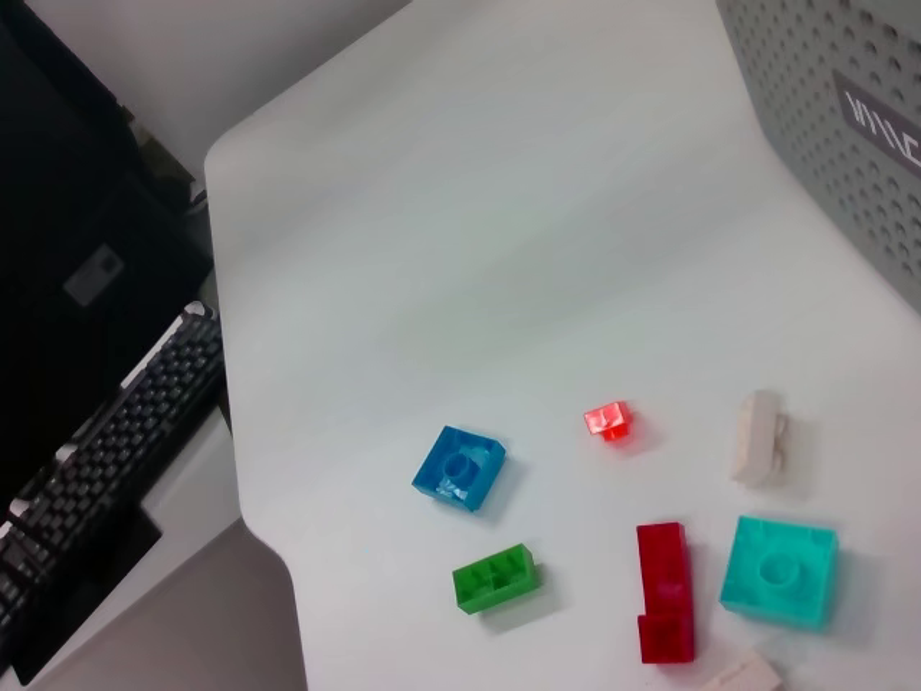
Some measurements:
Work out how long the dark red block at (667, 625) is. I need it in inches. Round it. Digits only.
2
